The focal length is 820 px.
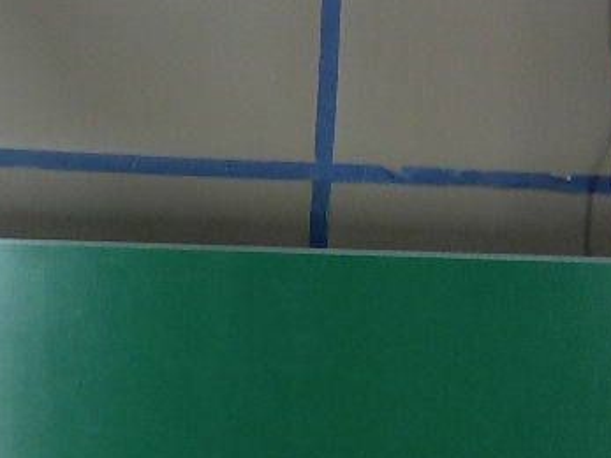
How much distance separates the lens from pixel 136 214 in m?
0.43

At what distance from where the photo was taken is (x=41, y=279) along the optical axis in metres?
0.36

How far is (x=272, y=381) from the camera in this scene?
0.37 meters

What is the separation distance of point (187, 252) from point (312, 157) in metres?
0.11

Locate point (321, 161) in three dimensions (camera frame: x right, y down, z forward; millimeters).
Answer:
(8, -36, 440)

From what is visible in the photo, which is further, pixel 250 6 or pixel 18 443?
pixel 250 6

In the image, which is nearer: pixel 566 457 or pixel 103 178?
pixel 566 457

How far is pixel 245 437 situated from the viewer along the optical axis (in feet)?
1.20

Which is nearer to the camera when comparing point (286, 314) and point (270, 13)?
point (286, 314)

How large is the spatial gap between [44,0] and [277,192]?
0.16 metres

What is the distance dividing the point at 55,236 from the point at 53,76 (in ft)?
0.28

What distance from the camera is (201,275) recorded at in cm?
36.4

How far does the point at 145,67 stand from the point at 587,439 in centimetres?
28.4

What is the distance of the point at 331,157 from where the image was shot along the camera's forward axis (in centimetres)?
44.0

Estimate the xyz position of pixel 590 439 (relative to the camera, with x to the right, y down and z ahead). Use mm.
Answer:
(130, 96, 378)

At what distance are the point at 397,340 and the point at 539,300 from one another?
0.07 m

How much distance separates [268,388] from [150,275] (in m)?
0.07

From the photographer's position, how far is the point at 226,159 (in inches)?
17.17

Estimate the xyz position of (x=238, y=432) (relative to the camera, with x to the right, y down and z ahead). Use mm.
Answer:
(-30, 92, 365)

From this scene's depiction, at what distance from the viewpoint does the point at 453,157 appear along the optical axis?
0.45 m

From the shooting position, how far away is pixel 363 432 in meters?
0.37
